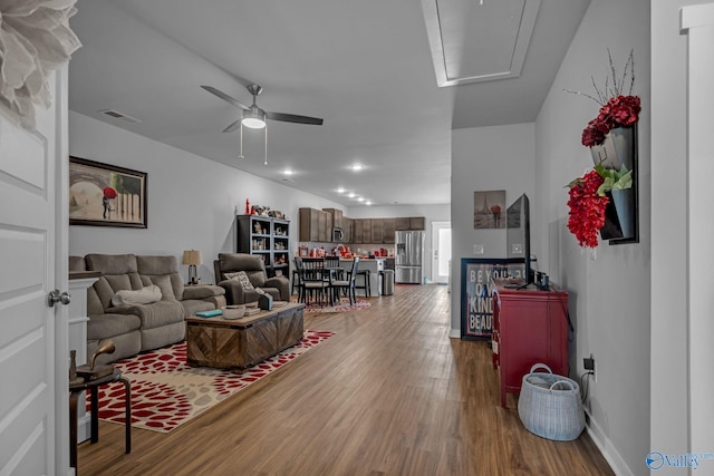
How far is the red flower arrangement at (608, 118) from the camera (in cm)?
170.9
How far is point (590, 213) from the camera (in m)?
1.74
